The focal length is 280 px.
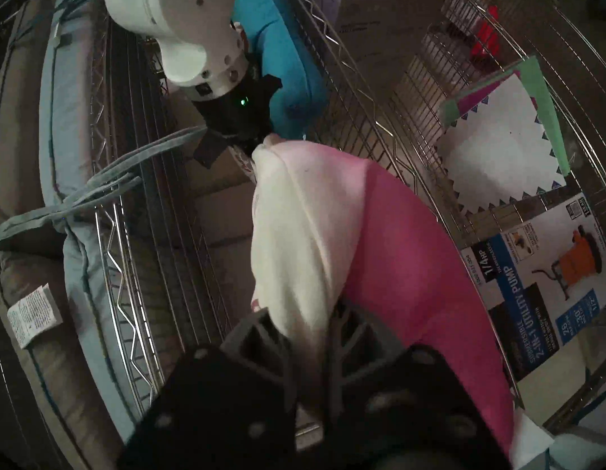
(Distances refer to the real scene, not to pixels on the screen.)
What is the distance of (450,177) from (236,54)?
634mm

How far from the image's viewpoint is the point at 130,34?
1.961ft

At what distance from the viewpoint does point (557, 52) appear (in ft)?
2.115

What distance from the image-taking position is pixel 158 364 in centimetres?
30.9

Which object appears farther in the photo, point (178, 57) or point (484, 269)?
point (484, 269)

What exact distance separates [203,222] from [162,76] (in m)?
0.548

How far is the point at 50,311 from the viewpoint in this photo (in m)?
0.273

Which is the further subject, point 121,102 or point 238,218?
point 238,218

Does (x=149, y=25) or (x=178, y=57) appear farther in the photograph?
(x=178, y=57)

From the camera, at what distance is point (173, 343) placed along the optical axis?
0.384 meters

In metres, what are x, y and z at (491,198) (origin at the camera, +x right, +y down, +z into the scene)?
(0.432, -0.082, 0.583)

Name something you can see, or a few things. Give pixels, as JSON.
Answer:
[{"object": "cushion", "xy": [324, 228]}]

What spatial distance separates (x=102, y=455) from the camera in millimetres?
269

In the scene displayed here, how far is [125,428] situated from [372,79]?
3.093ft

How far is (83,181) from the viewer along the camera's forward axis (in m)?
0.322

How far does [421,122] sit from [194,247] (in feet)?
2.757

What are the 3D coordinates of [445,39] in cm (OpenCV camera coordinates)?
(64.0, -88.1, 107.3)

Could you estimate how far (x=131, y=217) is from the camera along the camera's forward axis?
40.6cm
